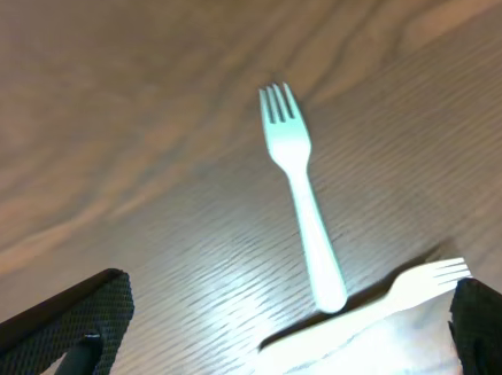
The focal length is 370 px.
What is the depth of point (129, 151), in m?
0.241
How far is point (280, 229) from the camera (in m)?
0.252
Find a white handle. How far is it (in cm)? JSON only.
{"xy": [326, 278], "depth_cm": 25.1}
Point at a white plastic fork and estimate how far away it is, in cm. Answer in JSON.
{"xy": [285, 130], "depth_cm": 23.0}
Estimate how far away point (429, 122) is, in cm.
24.1
